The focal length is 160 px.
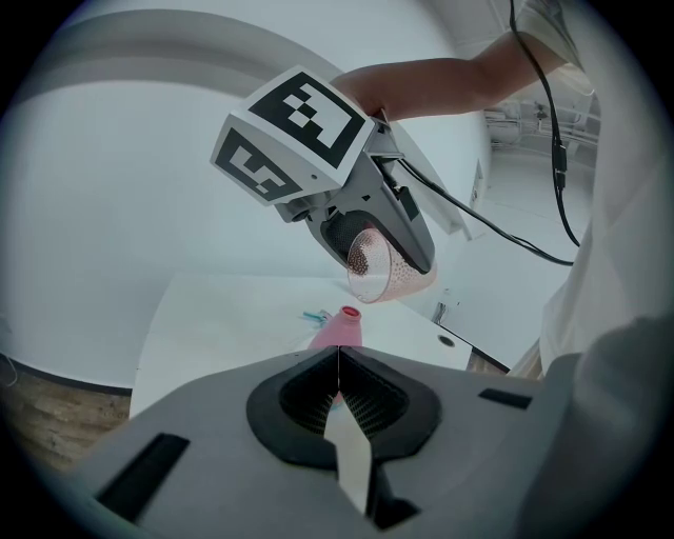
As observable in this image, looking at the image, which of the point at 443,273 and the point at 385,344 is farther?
the point at 443,273

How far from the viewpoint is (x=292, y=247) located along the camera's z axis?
608mm

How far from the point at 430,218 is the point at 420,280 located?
1304 mm

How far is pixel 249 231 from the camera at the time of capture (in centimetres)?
49.3

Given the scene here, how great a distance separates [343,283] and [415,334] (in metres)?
0.371

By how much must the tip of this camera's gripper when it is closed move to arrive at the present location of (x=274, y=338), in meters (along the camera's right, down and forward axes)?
(-0.137, 0.087, 0.187)

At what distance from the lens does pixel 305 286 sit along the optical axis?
57.4 centimetres

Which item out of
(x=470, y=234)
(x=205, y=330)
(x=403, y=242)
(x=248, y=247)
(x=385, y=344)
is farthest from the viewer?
(x=470, y=234)

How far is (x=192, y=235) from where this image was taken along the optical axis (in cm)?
38.7

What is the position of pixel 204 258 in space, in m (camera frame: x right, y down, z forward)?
(-0.436, -0.036, 0.433)

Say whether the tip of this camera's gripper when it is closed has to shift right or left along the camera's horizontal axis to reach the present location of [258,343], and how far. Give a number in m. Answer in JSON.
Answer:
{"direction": "left", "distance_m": 0.160}

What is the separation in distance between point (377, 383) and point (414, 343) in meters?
0.432

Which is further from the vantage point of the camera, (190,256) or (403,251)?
(190,256)

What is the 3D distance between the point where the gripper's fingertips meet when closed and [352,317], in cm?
6.9

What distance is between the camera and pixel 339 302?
1.750 feet

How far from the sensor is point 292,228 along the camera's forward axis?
1.910ft

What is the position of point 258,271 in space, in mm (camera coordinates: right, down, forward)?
(-296, 6, 559)

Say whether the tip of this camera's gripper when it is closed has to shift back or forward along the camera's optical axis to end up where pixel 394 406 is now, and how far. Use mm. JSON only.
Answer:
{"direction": "back", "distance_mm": 58}

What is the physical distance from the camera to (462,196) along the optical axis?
1.118 meters

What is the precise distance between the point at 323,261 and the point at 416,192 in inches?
31.45

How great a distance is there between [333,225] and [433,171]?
0.933m

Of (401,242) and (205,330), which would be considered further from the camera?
(205,330)

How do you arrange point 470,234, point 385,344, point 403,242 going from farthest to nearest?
point 470,234 → point 385,344 → point 403,242

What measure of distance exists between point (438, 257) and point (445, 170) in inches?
39.25

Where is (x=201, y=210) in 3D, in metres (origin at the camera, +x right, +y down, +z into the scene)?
(-0.415, -0.182, 0.381)

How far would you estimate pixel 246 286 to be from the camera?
1.463ft

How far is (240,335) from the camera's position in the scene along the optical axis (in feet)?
0.890
